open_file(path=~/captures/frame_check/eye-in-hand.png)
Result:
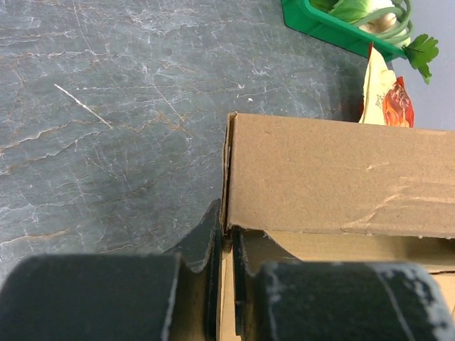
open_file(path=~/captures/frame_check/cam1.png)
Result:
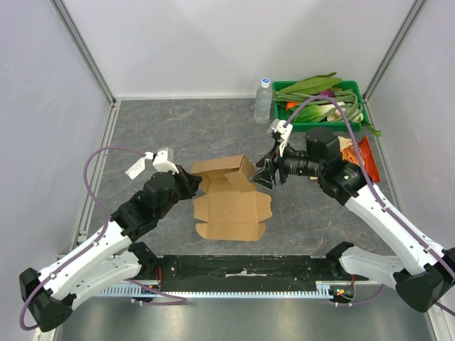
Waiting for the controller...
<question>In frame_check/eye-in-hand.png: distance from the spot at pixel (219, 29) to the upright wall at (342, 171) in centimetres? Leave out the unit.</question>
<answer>38.7</answer>
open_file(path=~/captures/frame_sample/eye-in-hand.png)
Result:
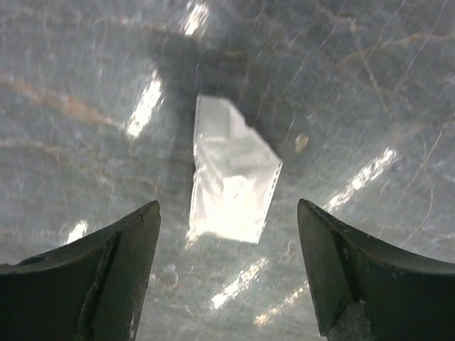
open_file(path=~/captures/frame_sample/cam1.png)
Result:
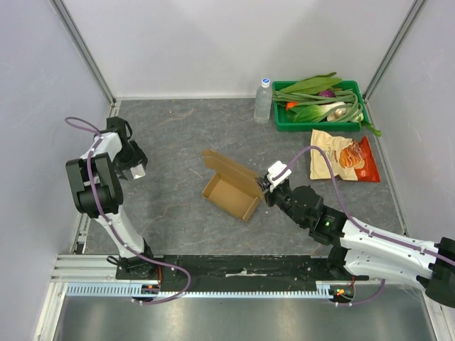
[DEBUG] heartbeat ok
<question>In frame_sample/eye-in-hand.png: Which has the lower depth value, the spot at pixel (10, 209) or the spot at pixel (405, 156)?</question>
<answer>spot at pixel (405, 156)</answer>
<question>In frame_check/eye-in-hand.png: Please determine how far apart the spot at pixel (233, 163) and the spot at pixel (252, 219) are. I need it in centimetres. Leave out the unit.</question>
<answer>2.3</answer>
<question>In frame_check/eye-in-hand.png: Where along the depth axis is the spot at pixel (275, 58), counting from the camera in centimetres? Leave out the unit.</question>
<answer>48.0</answer>
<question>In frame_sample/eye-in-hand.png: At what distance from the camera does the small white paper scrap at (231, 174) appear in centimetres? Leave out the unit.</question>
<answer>15.6</answer>
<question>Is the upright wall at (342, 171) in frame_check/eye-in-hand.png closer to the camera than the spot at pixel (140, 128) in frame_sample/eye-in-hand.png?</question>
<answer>yes</answer>
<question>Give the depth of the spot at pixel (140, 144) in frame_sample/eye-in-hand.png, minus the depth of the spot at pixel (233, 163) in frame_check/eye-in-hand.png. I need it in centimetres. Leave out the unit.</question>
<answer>4.3</answer>
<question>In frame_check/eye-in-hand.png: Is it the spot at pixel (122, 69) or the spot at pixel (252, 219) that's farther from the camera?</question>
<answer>spot at pixel (122, 69)</answer>
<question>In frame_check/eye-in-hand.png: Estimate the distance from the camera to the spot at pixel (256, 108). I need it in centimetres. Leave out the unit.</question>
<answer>43.3</answer>
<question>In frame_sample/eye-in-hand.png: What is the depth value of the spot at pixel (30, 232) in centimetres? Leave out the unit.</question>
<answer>18.6</answer>
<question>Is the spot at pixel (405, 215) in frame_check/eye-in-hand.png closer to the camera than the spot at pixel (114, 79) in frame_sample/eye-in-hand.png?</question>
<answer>yes</answer>
